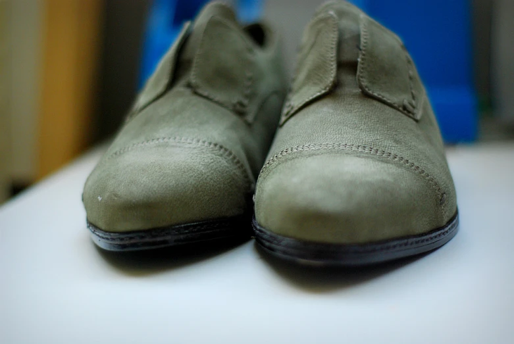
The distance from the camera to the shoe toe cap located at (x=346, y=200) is 33 centimetres.
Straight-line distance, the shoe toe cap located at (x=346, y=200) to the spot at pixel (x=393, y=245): 3 centimetres.
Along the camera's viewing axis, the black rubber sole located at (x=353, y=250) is 33 centimetres out.
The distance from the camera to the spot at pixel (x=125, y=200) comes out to 35 centimetres.
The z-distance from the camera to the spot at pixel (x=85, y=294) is 34 centimetres.
